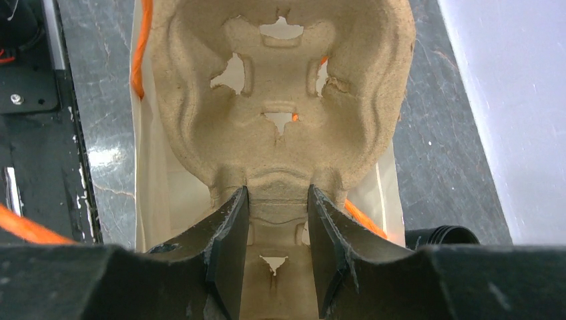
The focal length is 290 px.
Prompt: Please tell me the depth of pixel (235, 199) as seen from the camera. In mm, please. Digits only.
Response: 122

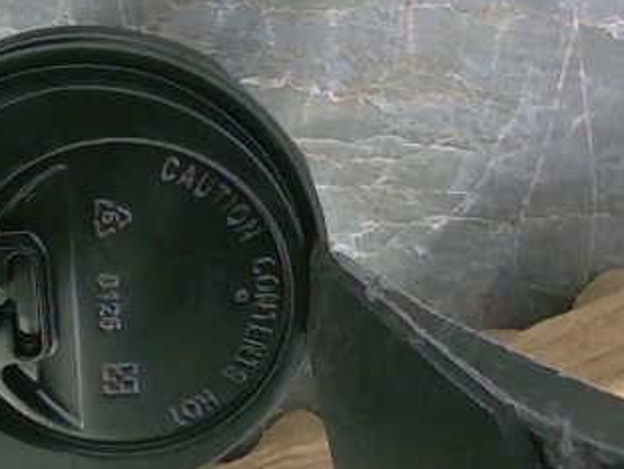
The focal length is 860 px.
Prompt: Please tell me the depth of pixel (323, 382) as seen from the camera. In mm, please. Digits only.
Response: 140

